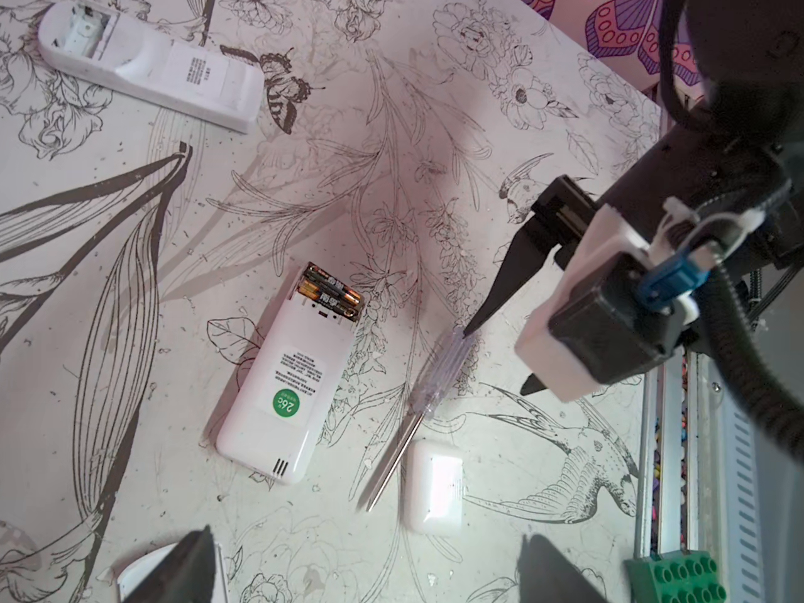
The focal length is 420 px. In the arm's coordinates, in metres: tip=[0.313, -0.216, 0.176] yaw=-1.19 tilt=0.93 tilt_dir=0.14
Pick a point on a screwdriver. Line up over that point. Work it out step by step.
Screwdriver: at (440, 375)
Spot straight below the gripper: (266, 542)
Error right in the picture ≈ 0.117 m
Error up in the picture ≈ 0.103 m
Picture right, in the arm's axes = (cos(yaw), sin(yaw)) = (cos(-1.19), sin(-1.19)) = (0.372, -0.928)
Picture up, in the arm's axes = (-sin(yaw), cos(yaw)) = (0.928, 0.372)
Move = error right × picture right + error up × picture up = 0.117 × (0.372, -0.928) + 0.103 × (0.928, 0.372) = (0.139, -0.070) m
Target = tip + move = (0.313, -0.216) + (0.139, -0.070) = (0.452, -0.286) m
Length of the move = √(0.139² + (-0.070)²) = 0.156 m
Lined up already (within 0.02 m)? 0.156 ≥ 0.02, so no
